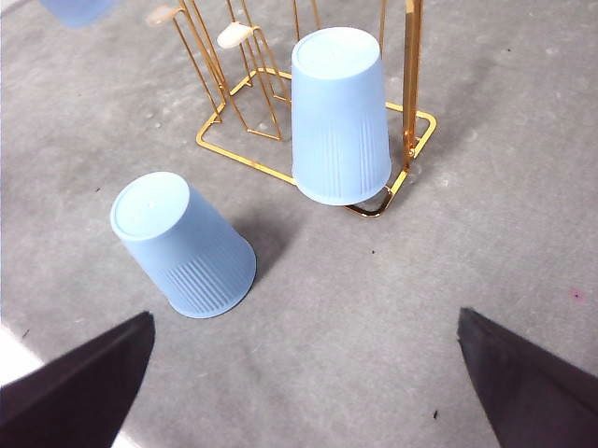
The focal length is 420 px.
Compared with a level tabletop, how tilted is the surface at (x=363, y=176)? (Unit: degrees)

approximately 83°

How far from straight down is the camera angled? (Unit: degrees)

approximately 34°

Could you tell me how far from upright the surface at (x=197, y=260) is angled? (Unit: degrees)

approximately 7°

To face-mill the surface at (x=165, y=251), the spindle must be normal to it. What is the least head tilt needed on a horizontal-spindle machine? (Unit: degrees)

approximately 8°

